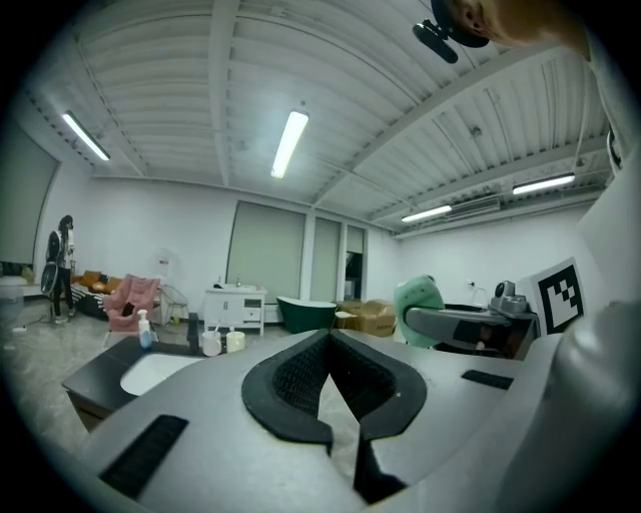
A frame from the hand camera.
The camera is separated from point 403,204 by 317 centimetres.
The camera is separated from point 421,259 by 420 centimetres.
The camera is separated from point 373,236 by 441 centimetres.
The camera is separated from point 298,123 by 118 centimetres.
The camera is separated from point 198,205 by 243 centimetres.
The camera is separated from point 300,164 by 227 centimetres.
